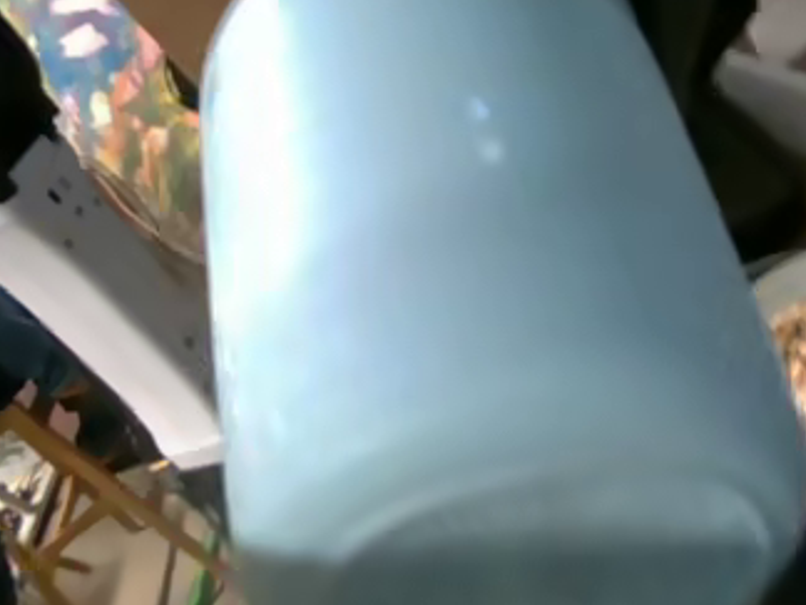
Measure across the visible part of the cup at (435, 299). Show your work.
Actual size: about 5.7 cm
Edges: (213, 320), (743, 272)
Size in pixels = sqrt((743 - 213)^2 + (320 - 272)^2) = 532 px
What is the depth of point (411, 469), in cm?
6.8
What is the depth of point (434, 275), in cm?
7.4
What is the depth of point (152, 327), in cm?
41.3
